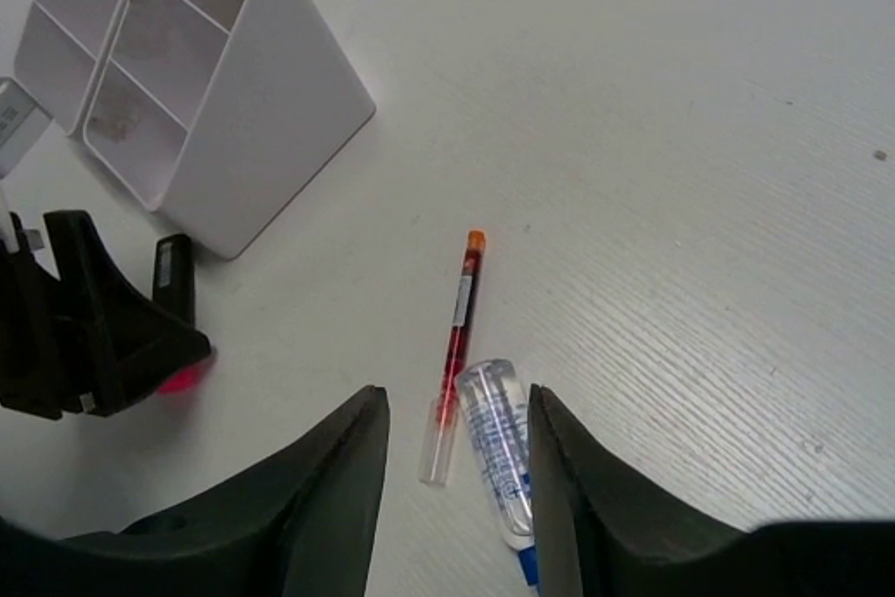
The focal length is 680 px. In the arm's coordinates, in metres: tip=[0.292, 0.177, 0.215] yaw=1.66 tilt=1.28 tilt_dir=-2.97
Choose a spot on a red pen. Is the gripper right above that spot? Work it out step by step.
Red pen: at (444, 408)
Where the gripper would land: (580, 512)
Gap right in the picture: about -0.068 m
Gap up in the picture: about 0.054 m
Picture right, in the arm's axes = (cos(yaw), sin(yaw)) = (cos(1.66), sin(1.66)) = (-0.089, 0.996)
Picture up, in the arm's axes = (-sin(yaw), cos(yaw)) = (-0.996, -0.089)
Move = gap right * picture right + gap up * picture up = -0.068 * (-0.089, 0.996) + 0.054 * (-0.996, -0.089) = (-0.048, -0.073) m
New position = tip + move = (0.292, 0.177) + (-0.048, -0.073) = (0.244, 0.104) m
Distance to move = sqrt((-0.048)^2 + (-0.073)^2) = 0.087 m
Lined up (within 0.02 m)? 0.087 >= 0.02, so no
